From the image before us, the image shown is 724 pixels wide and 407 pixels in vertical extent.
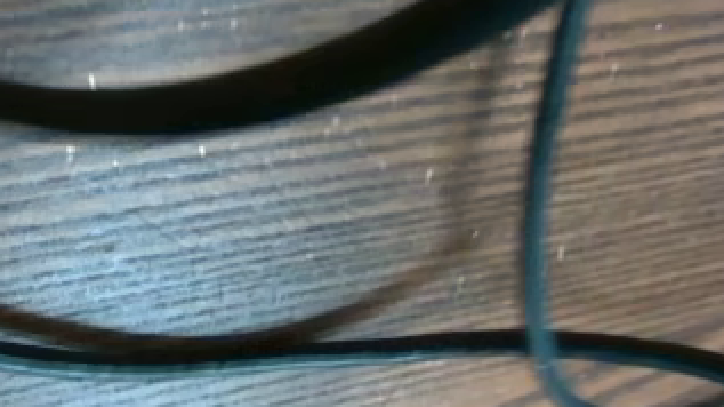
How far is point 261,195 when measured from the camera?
0.406 ft

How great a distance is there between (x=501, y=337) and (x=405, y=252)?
36 millimetres

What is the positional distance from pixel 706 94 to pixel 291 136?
8.1cm

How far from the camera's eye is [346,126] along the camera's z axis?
0.124 metres

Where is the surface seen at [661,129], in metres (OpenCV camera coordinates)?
(0.055, -0.013, 0.152)

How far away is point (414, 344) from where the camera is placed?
15.4cm

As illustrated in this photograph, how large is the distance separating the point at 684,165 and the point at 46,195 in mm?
122

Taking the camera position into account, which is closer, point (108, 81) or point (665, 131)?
point (108, 81)

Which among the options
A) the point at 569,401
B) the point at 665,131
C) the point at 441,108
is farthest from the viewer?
the point at 569,401

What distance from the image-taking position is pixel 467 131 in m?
0.134

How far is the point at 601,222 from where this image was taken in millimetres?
158

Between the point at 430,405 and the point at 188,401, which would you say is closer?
the point at 188,401

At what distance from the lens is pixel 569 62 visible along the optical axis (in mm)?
136

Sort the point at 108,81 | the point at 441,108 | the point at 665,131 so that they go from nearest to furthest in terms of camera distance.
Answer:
the point at 108,81, the point at 441,108, the point at 665,131

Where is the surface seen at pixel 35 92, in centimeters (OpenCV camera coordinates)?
(-4.6, -1.6, 10.1)

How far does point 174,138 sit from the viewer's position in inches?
4.45

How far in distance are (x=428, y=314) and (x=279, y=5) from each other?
70mm

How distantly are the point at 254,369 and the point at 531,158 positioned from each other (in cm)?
6.4

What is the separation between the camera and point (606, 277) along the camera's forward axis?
0.547 ft

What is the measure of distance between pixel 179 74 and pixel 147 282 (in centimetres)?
3.6

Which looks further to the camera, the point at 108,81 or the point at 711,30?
the point at 711,30

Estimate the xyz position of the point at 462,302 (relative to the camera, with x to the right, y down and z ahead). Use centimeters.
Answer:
(2.0, 2.0, 15.4)

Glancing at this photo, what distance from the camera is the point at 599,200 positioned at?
155mm
